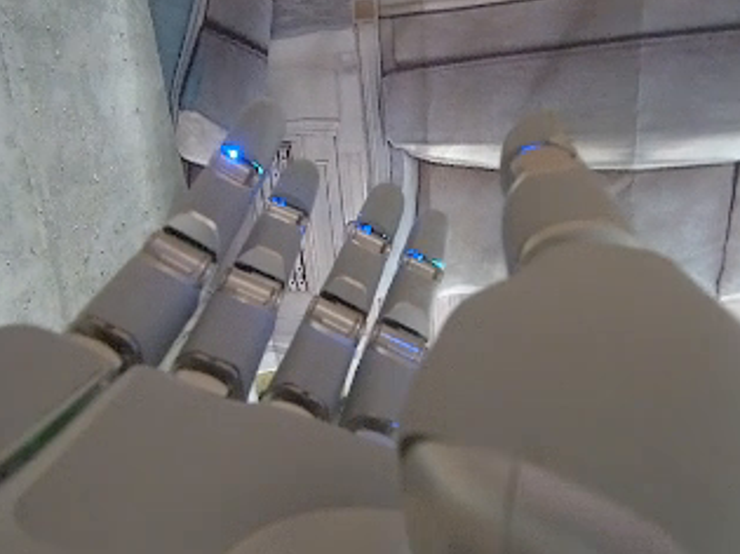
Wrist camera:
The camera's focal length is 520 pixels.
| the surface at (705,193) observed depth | 56.2cm |
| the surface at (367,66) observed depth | 58.7cm |
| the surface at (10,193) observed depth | 46.7cm |
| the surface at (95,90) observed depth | 57.6cm |
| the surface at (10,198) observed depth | 46.7cm |
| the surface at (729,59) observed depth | 52.6cm |
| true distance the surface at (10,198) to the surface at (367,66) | 37.7cm |
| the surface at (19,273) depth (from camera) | 48.4cm |
